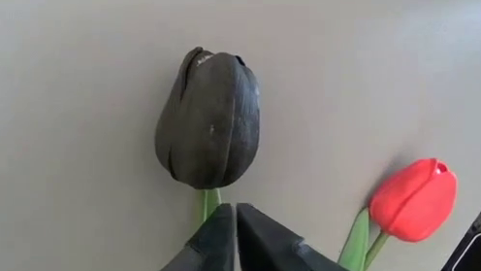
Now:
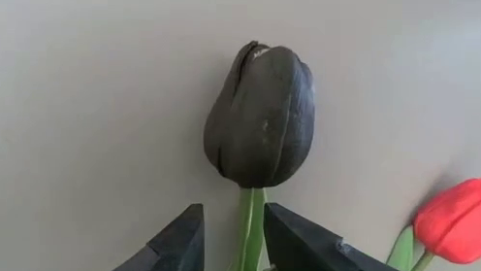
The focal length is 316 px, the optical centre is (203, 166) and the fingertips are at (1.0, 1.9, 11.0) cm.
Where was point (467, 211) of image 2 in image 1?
[416, 191]
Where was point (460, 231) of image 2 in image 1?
[410, 211]
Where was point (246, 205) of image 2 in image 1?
[201, 205]
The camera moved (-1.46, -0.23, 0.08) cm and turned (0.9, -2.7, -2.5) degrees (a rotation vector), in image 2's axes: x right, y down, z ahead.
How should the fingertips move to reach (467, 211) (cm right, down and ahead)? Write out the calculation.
In image 1: (416, 191)
Lens distortion: small
Without the rotation = (416, 191) rotated by (-0.9, 2.7, 2.5) degrees = (437, 207)
Shift in x = 437 - 467 = -30 px
Pixels from centre = 437 - 203 = 234 px
Depth = (focal length * move right - pixels from centre * move ahead) / shift = (316 * (-1.46) - 234 * 0.08) / (-30) = (-461.36 - 18.72) / (-30) = -480.08 / (-30) = 16.0 cm
Right of the camera: about 13.6 cm
Down from the camera: about 2.3 cm
Offset = (right, down, depth) - fingertips = (13.6, 2.3, 16.0) - (1.0, 1.9, 11.0) = (12.6, 0.4, 5.0) cm
Between the fingers? no
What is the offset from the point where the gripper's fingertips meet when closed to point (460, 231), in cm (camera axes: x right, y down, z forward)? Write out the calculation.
In image 1: (410, 211)
Lens distortion: small
Without the rotation = (410, 211) rotated by (-0.9, 2.7, 2.5) degrees = (430, 227)
Shift in x = 430 - 460 = -30 px
Pixels from centre = 430 - 203 = 227 px
Depth = (focal length * move right - pixels from centre * move ahead) / shift = (316 * (-1.46) - 227 * 0.08) / (-30) = (-461.36 - 18.16) / (-30) = -479.52 / (-30) = 16.0 cm
Right of the camera: about 13.2 cm
Down from the camera: about 3.4 cm
Offset = (right, down, depth) - fingertips = (13.2, 3.4, 16.0) - (1.0, 1.9, 11.0) = (12.2, 1.5, 5.0) cm
Between the fingers? no
